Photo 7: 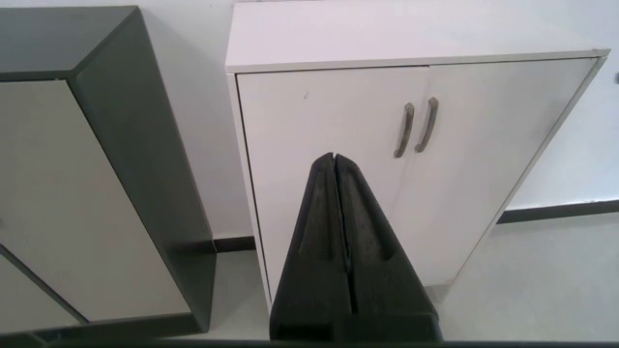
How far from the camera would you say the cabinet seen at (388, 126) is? It's roughly 18.2 inches from the lens.
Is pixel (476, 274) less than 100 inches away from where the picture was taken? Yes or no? Yes.
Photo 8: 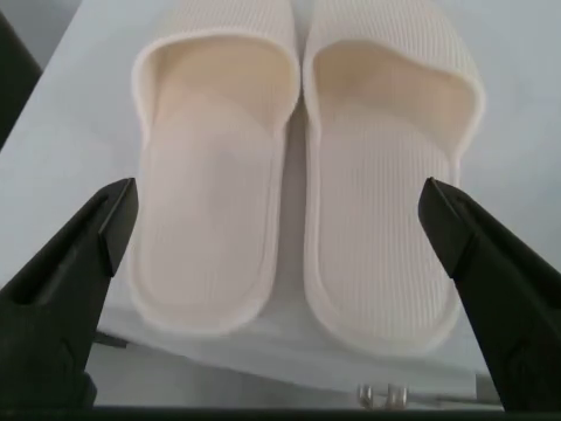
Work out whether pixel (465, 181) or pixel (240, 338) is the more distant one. Probably pixel (465, 181).
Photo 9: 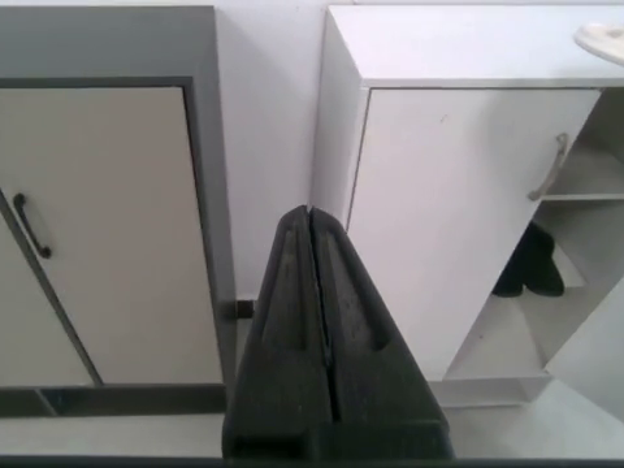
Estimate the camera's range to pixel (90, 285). Estimated at 24.4 inches.
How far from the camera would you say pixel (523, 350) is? That's 39.0 inches.
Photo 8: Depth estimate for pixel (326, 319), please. I'd estimate 8.2 inches.
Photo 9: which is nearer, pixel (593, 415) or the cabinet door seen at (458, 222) The nearer one is the cabinet door seen at (458, 222).
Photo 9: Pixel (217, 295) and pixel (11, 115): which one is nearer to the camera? That's pixel (11, 115).
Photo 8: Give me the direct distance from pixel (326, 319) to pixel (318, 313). ~0.2 inches
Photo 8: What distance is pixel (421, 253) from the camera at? I'd say 8.6 inches.
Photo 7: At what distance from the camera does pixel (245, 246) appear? I'd say 43.6 inches.
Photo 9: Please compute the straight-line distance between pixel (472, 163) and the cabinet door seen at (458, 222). Around 3.8 inches.
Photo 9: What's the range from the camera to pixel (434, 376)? Pixel (434, 376) sits about 35.3 inches away.
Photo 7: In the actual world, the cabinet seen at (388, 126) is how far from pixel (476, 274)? Straight line: 32.4 inches.
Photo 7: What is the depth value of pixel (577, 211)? 47.4 inches or so.
